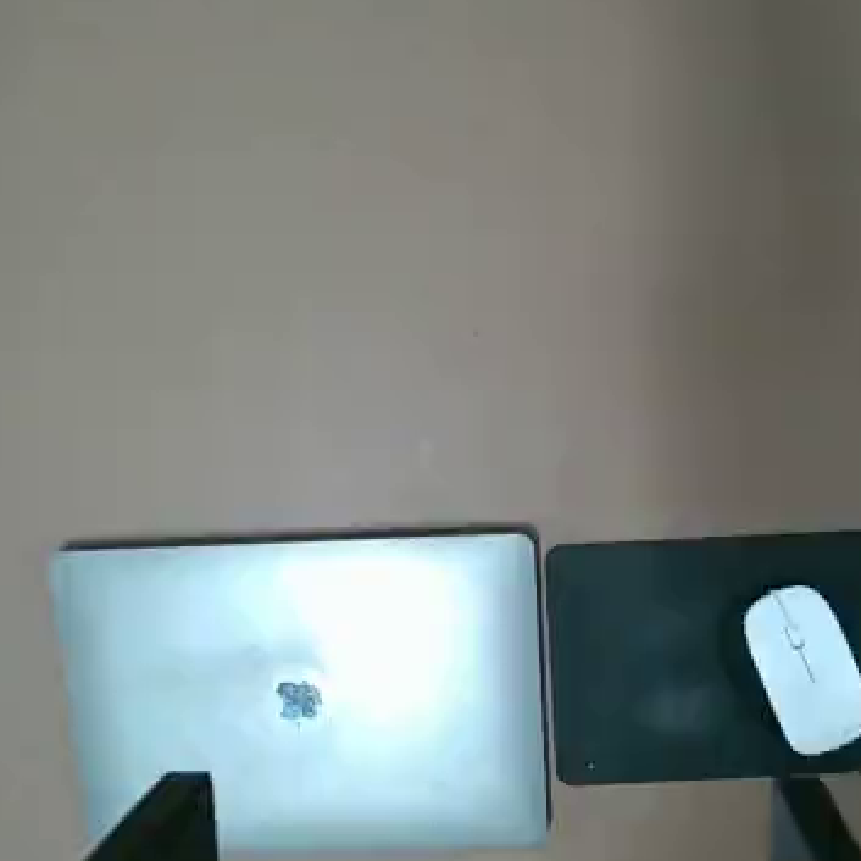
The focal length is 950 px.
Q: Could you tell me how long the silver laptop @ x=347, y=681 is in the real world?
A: ~30.2 centimetres.
